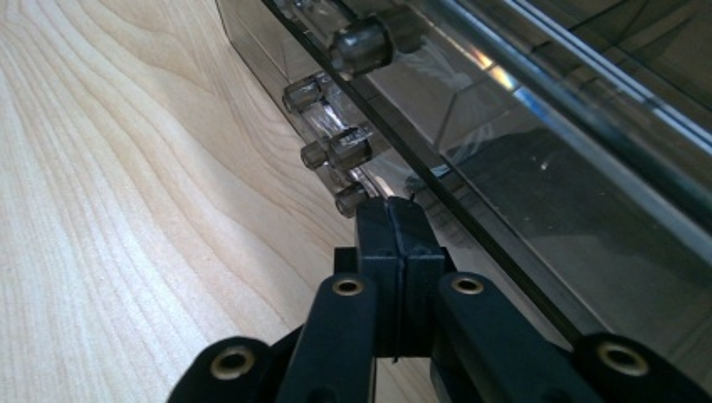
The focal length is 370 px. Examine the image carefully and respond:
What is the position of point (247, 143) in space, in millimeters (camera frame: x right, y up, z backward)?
(-51, 27, -172)

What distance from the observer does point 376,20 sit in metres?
0.076

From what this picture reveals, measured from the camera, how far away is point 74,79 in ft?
0.624

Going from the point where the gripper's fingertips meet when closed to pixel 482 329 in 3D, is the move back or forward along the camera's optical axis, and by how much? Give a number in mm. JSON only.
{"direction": "back", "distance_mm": 55}

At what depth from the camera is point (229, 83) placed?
19.0 centimetres

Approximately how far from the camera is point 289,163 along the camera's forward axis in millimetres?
167

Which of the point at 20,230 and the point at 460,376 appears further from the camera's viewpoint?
the point at 20,230

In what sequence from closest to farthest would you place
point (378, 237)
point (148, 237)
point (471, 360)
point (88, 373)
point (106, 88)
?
point (471, 360) → point (378, 237) → point (88, 373) → point (148, 237) → point (106, 88)

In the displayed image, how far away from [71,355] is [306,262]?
3.50 inches

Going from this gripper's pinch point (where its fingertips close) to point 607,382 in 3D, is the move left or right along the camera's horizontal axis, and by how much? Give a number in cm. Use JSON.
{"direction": "right", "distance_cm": 2.6}

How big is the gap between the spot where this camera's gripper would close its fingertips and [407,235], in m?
0.031

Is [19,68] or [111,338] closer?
[111,338]

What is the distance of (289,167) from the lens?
6.55 inches

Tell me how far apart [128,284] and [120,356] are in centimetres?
2.6

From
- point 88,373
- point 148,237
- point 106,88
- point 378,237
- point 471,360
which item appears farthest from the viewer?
point 106,88

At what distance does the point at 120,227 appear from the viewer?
15.2 cm

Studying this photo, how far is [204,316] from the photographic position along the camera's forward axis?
0.446 ft

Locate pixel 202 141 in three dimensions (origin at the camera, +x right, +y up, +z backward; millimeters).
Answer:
(-72, 28, -172)

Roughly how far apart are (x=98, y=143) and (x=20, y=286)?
0.068m

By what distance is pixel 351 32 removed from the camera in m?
0.075

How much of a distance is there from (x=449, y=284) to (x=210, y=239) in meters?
0.112

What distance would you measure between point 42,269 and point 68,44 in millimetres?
134

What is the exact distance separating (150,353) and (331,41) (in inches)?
4.89

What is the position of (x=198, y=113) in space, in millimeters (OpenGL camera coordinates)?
(-78, 44, -181)

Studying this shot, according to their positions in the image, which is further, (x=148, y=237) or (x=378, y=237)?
(x=148, y=237)

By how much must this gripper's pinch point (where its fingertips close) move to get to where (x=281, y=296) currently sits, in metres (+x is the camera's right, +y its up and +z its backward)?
(-0.037, -0.030, -0.027)

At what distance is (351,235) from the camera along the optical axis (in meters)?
0.152
